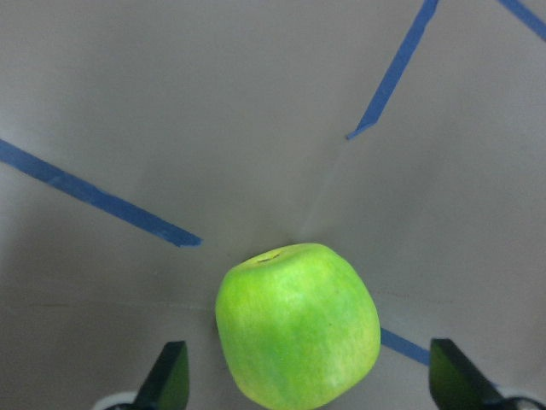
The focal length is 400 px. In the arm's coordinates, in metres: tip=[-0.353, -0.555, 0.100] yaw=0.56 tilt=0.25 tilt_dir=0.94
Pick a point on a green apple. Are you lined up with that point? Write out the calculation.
Green apple: pixel (299, 320)
Going straight down, the gripper lands at: (298, 339)
Offset right in the image ≈ 0.001 m
Offset up in the image ≈ 0.008 m
Image right, in the arm's axes = (cos(yaw), sin(yaw)) = (cos(0.56), sin(0.56)) = (0.847, 0.531)
Image up, in the arm's axes = (-sin(yaw), cos(yaw)) = (-0.531, 0.847)
Move = offset right × image right + offset up × image up = 0.001 × (0.847, 0.531) + 0.008 × (-0.531, 0.847) = (-0.003, 0.007) m
Target = tip + move = (-0.353, -0.555) + (-0.003, 0.007) = (-0.356, -0.548) m
Distance to move = √((-0.003)² + 0.007²) = 0.008 m
Lined up (within 0.02 m)? 0.008 < 0.02, so yes
